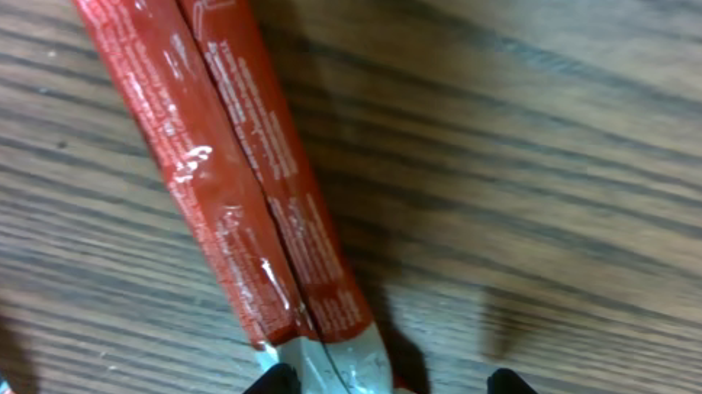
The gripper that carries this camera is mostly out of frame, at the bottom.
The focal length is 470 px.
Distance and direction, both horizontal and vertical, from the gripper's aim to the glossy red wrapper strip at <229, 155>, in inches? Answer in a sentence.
The gripper is lined up with the glossy red wrapper strip at <229, 155> once it moves 1.1 in left and 1.9 in up.
